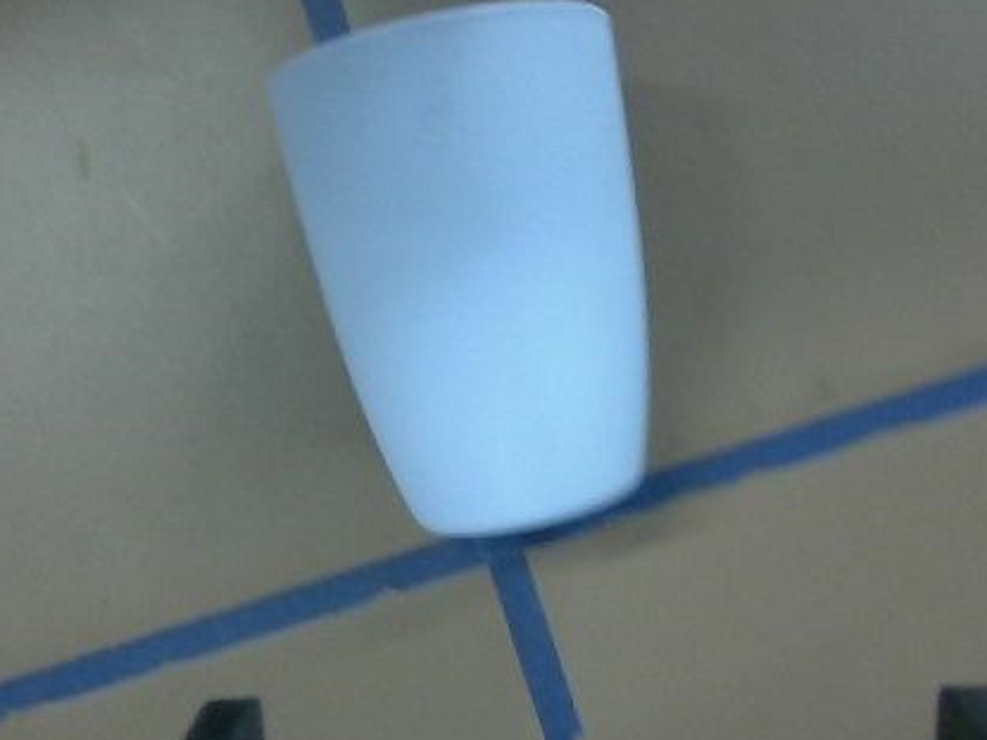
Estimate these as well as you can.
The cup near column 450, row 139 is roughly 6.8 centimeters across.
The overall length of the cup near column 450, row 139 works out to 10.7 centimeters.
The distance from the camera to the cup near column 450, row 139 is 21.8 centimeters.
